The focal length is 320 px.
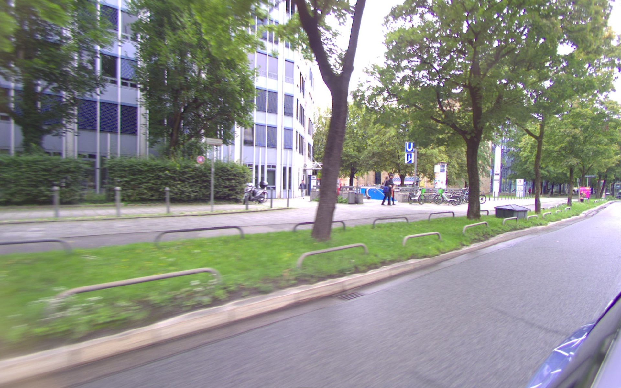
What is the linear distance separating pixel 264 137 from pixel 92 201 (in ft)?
52.5

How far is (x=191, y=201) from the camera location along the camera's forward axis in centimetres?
1667

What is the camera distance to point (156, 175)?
15.5 metres

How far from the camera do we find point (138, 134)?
22.8 m

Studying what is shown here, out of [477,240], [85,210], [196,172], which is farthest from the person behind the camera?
[196,172]

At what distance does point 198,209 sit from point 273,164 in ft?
57.0

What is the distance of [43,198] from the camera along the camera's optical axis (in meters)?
13.0

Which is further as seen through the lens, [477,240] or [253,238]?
[477,240]

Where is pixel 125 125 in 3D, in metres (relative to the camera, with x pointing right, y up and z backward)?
(-15.24, 5.27, -27.08)

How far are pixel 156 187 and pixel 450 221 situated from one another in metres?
13.1

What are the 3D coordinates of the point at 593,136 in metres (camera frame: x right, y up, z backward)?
(21.53, 3.89, -24.09)

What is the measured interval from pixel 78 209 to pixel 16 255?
8340 mm

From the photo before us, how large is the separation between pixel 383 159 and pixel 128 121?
2837 cm

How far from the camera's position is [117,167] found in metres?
14.5

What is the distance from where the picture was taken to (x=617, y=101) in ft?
78.8

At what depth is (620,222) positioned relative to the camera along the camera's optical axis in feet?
50.4

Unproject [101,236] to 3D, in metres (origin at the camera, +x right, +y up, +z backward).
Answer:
(-4.51, -0.99, -7.05)

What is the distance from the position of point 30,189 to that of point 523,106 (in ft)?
61.6

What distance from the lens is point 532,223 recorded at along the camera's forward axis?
12944mm

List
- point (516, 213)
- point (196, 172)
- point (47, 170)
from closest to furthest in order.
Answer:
point (47, 170)
point (516, 213)
point (196, 172)

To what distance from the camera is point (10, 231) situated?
24.0 ft

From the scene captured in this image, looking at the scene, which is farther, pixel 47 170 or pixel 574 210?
pixel 574 210

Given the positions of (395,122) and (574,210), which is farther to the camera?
(574,210)
